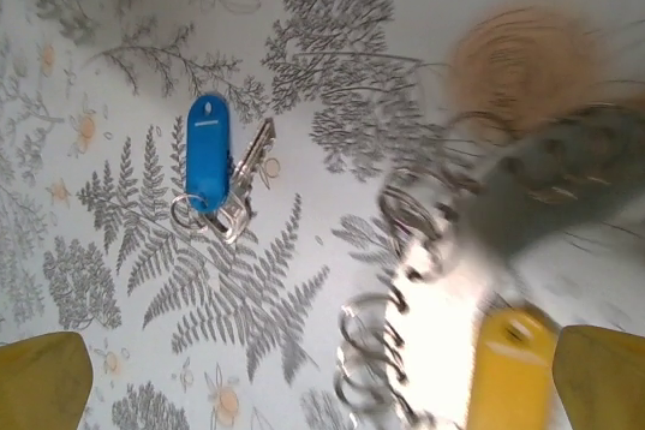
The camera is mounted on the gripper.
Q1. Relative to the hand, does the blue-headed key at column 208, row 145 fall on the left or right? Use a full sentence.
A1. Aligning the TCP with the blue-headed key at column 208, row 145 requires a shift to the left.

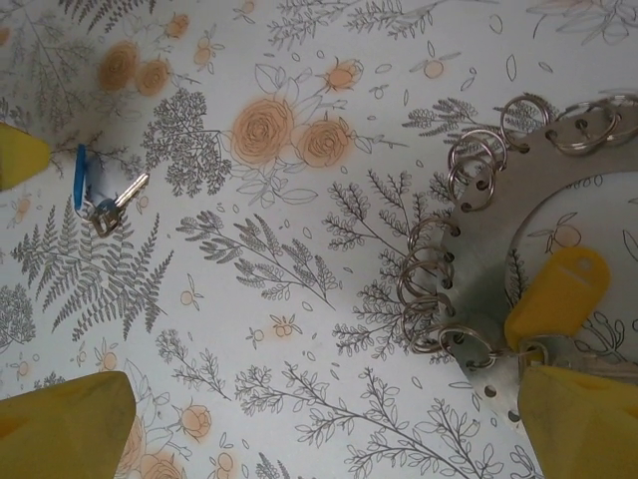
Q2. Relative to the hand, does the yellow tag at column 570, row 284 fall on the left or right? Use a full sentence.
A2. Aligning the TCP with the yellow tag at column 570, row 284 requires a shift to the right.

